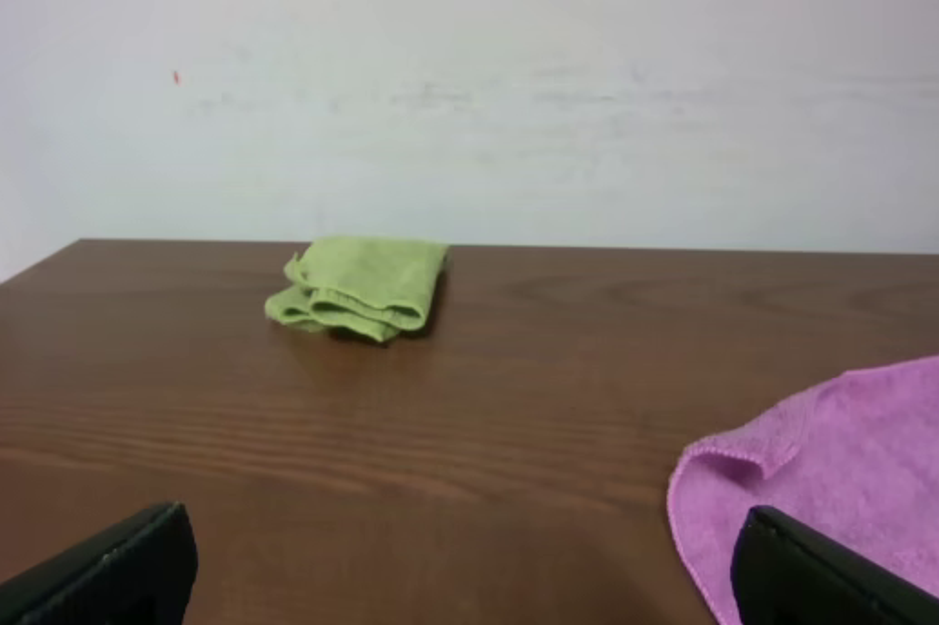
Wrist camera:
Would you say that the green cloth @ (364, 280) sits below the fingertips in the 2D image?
No.
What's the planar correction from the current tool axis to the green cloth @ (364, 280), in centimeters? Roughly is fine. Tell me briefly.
Go 8cm to the left and 10cm down.
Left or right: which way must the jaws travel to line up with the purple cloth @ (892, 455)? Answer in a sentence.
To center on the purple cloth @ (892, 455), the arm must translate right.
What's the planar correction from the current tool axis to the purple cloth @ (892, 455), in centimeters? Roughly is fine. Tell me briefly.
You'd move 25cm to the right and 14cm down.
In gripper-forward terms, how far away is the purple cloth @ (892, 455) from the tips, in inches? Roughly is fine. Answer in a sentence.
Along the gripper's pointing direction, the purple cloth @ (892, 455) lies ahead of the fingertips by 8in.
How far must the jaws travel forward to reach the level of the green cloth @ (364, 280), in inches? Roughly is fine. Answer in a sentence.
The gripper's remaining advance to be level with the green cloth @ (364, 280) is 15in.
